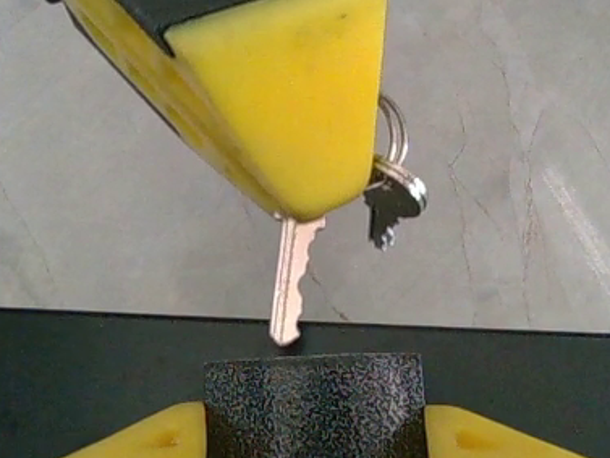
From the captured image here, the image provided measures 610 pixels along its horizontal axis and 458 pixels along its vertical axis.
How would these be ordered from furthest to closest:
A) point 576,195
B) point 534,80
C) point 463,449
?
1. point 534,80
2. point 576,195
3. point 463,449

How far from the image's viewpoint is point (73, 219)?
1.027 ft

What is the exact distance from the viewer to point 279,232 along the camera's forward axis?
30.1 centimetres

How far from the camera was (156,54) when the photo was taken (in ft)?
0.322

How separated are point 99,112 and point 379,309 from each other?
179mm

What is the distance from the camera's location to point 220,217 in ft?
1.004

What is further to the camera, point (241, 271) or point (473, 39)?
point (473, 39)

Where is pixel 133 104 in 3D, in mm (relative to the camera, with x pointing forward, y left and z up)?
(334, 90, 66)

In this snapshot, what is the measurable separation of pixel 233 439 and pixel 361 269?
20.8 cm

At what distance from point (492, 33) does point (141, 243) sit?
21.0 cm

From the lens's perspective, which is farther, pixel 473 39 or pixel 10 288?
pixel 473 39

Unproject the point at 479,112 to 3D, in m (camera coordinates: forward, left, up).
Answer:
(0.314, -0.087, 0.058)

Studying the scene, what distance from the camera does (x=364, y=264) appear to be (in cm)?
29.1

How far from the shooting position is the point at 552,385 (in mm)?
100

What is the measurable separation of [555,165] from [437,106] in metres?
0.064

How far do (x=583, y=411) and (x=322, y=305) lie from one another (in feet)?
0.629

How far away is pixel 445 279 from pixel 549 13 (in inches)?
6.28

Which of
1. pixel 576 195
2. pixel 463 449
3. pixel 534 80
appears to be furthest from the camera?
pixel 534 80

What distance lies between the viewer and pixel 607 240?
28.5cm

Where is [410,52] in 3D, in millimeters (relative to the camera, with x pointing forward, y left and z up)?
(330, -55, 93)

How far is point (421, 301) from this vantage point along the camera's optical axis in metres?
0.283

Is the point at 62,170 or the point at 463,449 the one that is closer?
the point at 463,449

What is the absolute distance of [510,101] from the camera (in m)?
0.315
